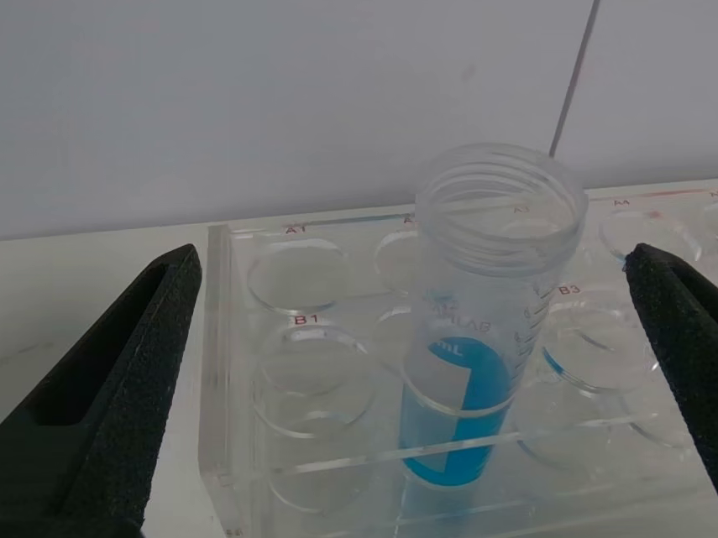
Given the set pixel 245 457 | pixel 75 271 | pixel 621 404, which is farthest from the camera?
pixel 75 271

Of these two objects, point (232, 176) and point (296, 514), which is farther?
point (232, 176)

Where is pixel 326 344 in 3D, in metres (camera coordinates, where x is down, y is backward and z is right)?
(0.023, -0.165, -0.010)

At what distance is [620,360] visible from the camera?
218 millimetres

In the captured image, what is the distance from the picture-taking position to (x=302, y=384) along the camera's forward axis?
16.7 centimetres

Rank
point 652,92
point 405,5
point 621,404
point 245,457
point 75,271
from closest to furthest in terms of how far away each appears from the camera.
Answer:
point 245,457 → point 621,404 → point 405,5 → point 75,271 → point 652,92

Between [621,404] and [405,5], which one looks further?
[405,5]

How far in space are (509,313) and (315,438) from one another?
8.8cm

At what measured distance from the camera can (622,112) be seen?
0.953ft

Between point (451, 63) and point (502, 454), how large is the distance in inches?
6.86

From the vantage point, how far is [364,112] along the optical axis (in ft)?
0.861

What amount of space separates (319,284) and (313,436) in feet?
0.150

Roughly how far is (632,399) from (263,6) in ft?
0.704

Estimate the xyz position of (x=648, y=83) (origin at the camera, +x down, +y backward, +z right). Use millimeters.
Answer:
(-98, -282, 153)

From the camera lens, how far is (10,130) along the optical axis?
238 mm

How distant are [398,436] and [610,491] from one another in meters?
0.091

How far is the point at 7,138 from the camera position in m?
0.240

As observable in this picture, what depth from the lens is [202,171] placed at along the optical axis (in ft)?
0.879

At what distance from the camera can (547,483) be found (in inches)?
7.54

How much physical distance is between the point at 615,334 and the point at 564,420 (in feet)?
0.160

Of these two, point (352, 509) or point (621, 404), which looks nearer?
point (352, 509)

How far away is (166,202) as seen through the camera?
10.87 inches

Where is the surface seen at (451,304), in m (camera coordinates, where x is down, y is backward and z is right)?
(0.007, -0.103, 0.018)
